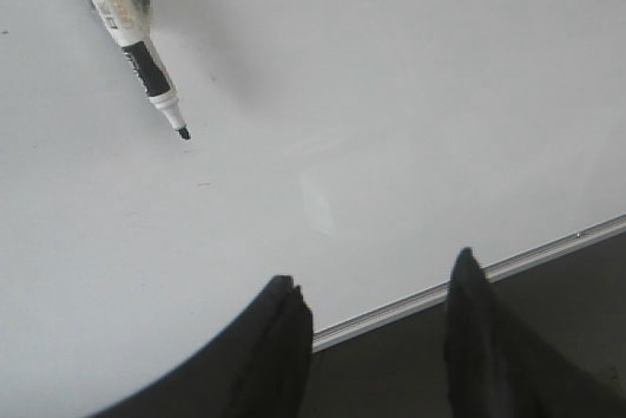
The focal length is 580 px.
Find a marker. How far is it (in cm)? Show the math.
Location: (127, 27)
Edge pixels: (112, 37), (146, 19)
Size in the image = √((146 - 112)² + (37 - 19)²) = 38 px
Actual size ≈ 1.9 cm
Distance from the camera = focal length · actual size / size in the image = 580 · 1.9 / 38 = 29.0 cm
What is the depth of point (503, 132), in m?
0.41
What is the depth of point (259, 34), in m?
0.33
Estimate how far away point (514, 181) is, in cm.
43.6
